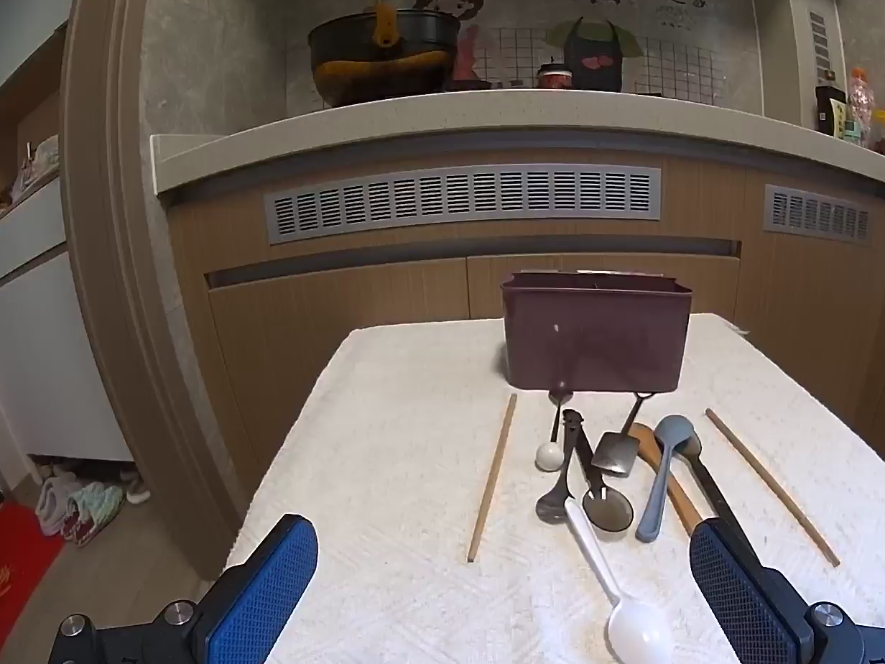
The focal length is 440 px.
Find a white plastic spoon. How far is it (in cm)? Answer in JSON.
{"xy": [637, 625], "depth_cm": 19.4}
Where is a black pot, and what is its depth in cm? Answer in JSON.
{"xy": [354, 67], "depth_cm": 60.1}
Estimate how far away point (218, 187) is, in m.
0.536
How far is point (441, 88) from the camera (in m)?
0.728
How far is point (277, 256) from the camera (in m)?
0.597
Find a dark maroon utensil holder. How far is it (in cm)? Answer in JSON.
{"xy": [573, 330], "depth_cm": 41.2}
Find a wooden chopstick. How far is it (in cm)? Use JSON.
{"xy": [789, 502], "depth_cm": 27.1}
